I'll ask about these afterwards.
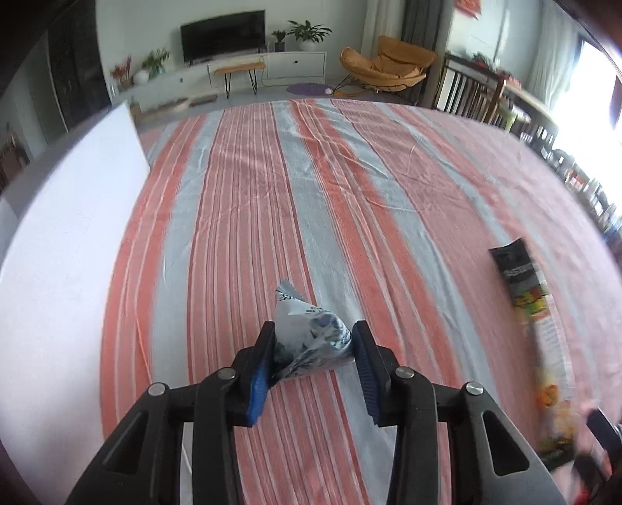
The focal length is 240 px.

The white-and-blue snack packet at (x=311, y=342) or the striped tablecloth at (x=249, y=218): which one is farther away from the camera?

The striped tablecloth.

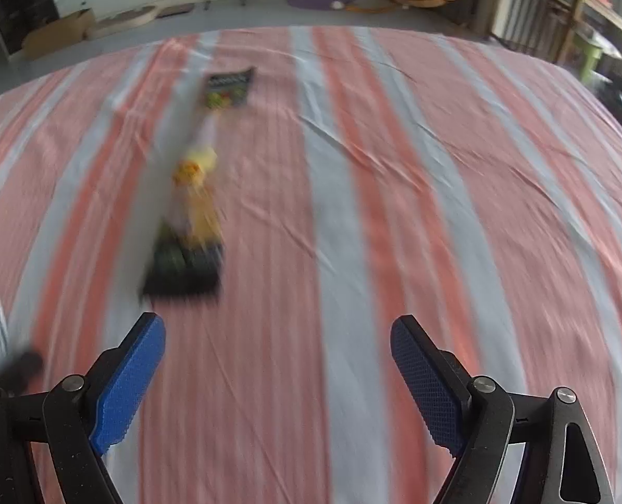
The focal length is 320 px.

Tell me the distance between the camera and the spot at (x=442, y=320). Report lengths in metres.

Approx. 0.146 meters.

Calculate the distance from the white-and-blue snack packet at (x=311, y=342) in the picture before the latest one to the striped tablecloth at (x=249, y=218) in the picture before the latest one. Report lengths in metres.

Approx. 0.118 meters.

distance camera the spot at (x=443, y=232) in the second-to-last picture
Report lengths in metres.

Approx. 0.183 meters.

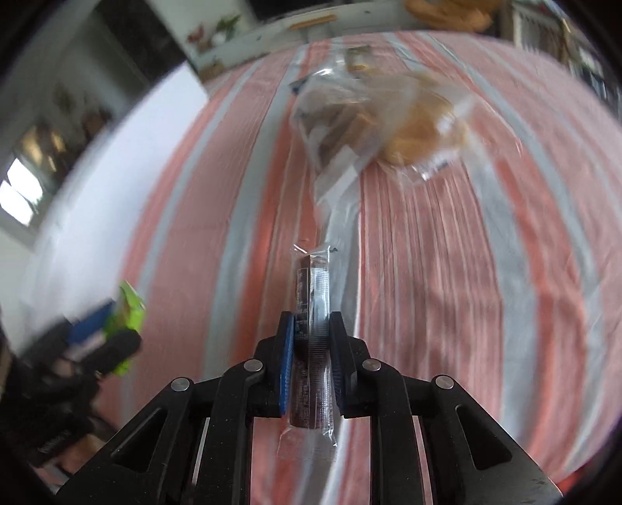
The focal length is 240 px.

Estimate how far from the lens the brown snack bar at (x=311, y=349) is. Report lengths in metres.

Approx. 0.103 meters.

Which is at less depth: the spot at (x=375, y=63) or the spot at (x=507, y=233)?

The spot at (x=507, y=233).

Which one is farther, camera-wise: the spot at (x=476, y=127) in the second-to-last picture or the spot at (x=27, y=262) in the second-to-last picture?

The spot at (x=476, y=127) in the second-to-last picture.

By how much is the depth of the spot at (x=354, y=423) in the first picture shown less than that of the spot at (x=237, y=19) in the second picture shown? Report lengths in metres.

1.405 meters.

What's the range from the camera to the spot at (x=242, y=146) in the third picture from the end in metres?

Approx. 0.243 meters.

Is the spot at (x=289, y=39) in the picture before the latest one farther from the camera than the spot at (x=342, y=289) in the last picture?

Yes.

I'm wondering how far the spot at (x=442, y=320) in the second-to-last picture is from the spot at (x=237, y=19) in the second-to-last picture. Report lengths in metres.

Approx. 2.032 meters.

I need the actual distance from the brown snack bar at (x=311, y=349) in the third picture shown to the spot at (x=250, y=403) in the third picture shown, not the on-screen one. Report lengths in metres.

Approx. 0.044 meters.

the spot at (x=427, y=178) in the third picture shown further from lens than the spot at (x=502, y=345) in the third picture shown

Yes.

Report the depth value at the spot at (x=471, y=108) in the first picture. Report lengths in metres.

Approx. 1.302 meters.

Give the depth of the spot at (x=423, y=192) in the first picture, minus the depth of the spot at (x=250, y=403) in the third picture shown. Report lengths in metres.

0.149 meters.

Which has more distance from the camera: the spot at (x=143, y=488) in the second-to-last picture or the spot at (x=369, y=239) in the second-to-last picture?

The spot at (x=369, y=239) in the second-to-last picture.

